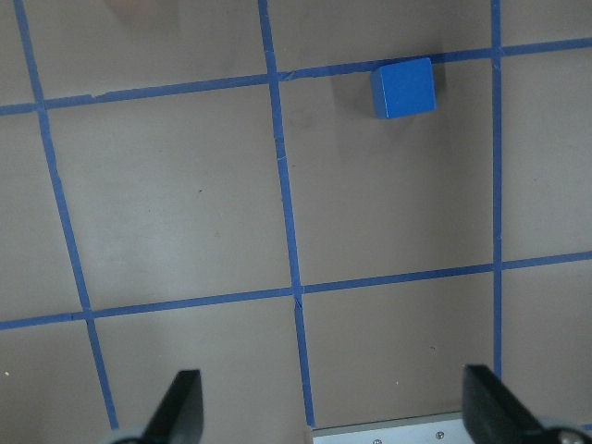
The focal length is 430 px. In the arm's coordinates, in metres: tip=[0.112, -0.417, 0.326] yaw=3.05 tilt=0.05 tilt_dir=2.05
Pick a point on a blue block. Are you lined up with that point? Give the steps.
Blue block: pixel (401, 85)
Where the gripper would land: (300, 227)
Offset right in the image ≈ 0.097 m
Offset up in the image ≈ 0.144 m
Image right, in the arm's axes = (cos(yaw), sin(yaw)) = (cos(3.05), sin(3.05)) = (-0.996, 0.091)
Image up, in the arm's axes = (-sin(yaw), cos(yaw)) = (-0.091, -0.996)
Move = offset right × image right + offset up × image up = 0.097 × (-0.996, 0.091) + 0.144 × (-0.091, -0.996) = (-0.110, -0.135) m
Target = tip + move = (0.112, -0.417) + (-0.110, -0.135) = (0.002, -0.552) m
Length of the move = √((-0.110)² + (-0.135)²) = 0.174 m
Lined up (within 0.02 m)? 0.174 ≥ 0.02, so no
